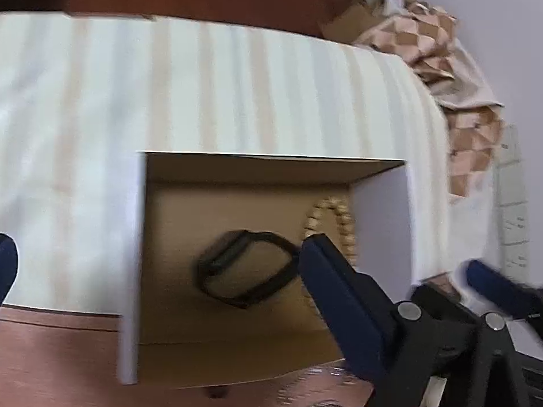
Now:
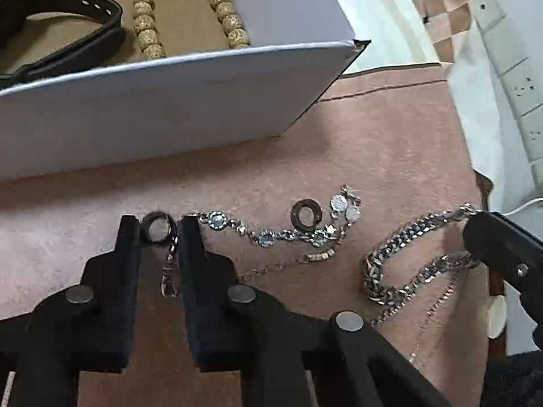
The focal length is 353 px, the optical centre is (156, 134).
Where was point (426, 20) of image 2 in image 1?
[453, 154]
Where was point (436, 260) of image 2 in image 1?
hidden
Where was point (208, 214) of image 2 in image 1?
hidden
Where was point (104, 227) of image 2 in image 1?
hidden
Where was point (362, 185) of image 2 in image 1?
hidden
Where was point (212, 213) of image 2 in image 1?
hidden
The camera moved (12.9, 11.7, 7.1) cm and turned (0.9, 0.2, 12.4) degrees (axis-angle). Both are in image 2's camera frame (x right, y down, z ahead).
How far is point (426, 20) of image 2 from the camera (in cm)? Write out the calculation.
In image 1: (453, 154)
Lens distortion: too large to triangulate
Depth by eye ≈ 46.2 cm
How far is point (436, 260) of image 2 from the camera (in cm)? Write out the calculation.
In image 1: hidden, so can't triangulate
Depth by eye ≈ 12.4 cm
